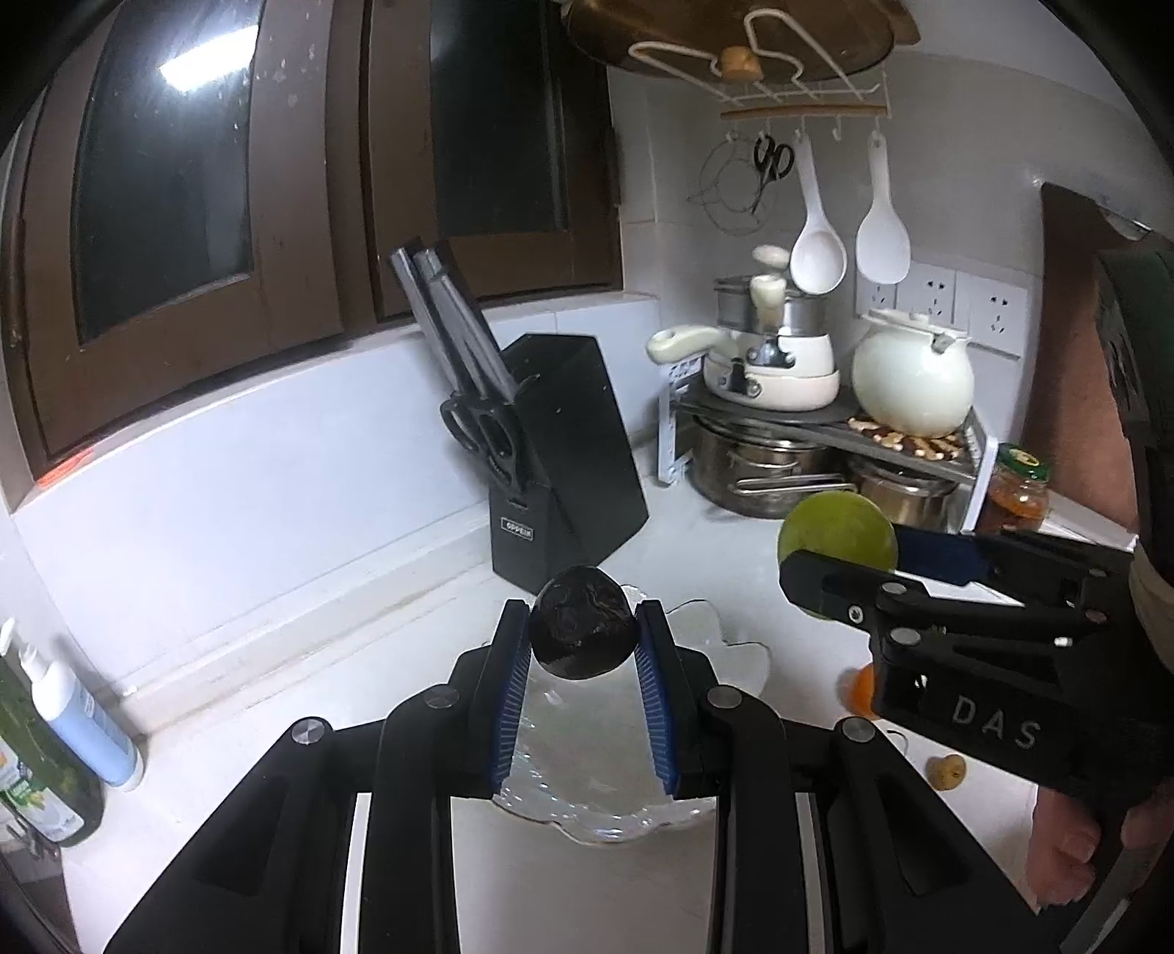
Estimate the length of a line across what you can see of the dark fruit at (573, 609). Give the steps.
Physical size ≈ 2.9 cm
Edges: (559, 574), (600, 675)
Apparent size = √((600 − 559)² + (675 − 574)²) = 109 px
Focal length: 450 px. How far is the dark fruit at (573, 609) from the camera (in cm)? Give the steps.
Distance = focal length × physical size / apparent size = 450 × 2.9 / 109 = 12.0 cm
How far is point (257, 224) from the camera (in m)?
0.246
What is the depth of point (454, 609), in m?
0.424
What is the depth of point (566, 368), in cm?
35.1
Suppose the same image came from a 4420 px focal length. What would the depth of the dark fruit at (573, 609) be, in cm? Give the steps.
Distance = focal length × physical size / apparent size = 4420 × 2.9 / 109 = 117.6 cm
